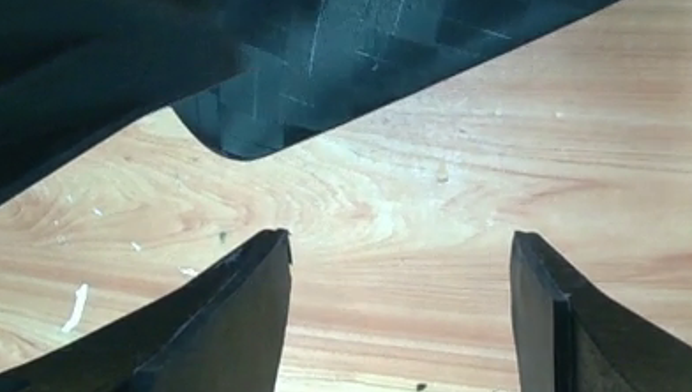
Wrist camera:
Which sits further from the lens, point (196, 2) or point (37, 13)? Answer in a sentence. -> Ranking point (37, 13) and point (196, 2) by depth, the farther comes out as point (196, 2).
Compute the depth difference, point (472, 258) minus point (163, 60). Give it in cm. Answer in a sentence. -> Relative to the camera, point (472, 258) is deeper than point (163, 60) by 8.8 centimeters.
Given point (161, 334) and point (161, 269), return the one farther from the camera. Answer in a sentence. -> Between point (161, 334) and point (161, 269), the object deeper in the scene is point (161, 269).
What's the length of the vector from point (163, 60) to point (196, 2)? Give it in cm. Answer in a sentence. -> Measured point to point, point (163, 60) and point (196, 2) are 2.1 centimeters apart.
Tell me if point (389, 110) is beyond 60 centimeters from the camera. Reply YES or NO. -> NO
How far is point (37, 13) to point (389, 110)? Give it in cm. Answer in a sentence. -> A straight line from point (37, 13) to point (389, 110) would be 12.6 centimeters long.
